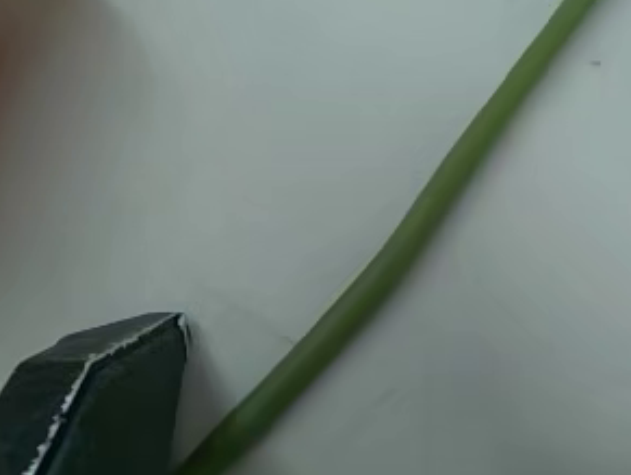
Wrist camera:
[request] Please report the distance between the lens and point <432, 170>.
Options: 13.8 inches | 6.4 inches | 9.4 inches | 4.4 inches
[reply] 4.4 inches
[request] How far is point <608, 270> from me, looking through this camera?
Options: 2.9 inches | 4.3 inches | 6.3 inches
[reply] 4.3 inches
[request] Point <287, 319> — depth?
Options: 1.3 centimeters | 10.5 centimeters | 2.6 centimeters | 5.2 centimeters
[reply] 10.5 centimeters
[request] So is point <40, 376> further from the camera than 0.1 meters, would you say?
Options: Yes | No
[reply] No
